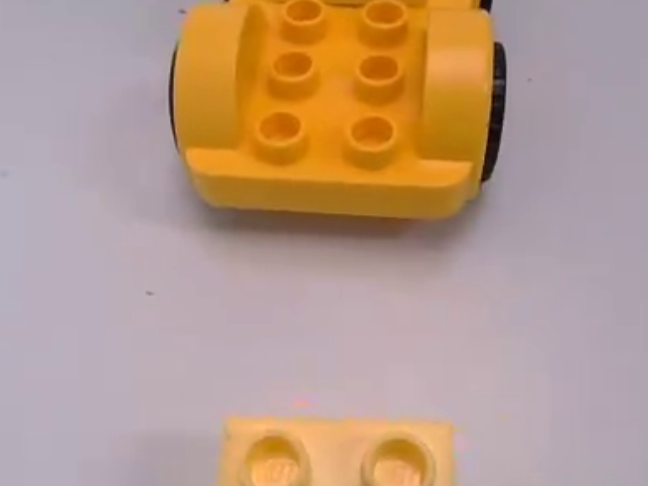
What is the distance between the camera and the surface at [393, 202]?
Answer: 11.7 centimeters.
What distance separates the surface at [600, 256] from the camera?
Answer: 12.6 centimeters.
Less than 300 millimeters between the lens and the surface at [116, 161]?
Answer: Yes.
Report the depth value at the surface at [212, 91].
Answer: 11.6 centimeters.
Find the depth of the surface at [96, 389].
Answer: 11.5 centimeters.
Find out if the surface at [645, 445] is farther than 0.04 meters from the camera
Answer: Yes.
